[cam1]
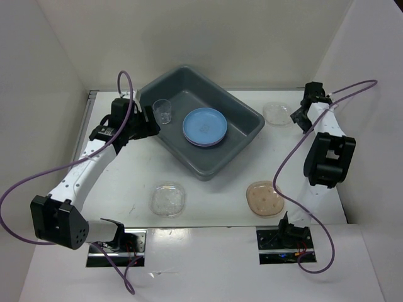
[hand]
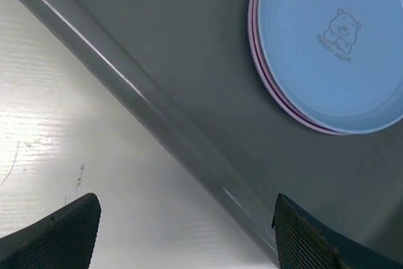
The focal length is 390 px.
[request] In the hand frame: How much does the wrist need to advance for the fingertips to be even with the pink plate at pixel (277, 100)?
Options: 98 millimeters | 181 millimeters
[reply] 181 millimeters
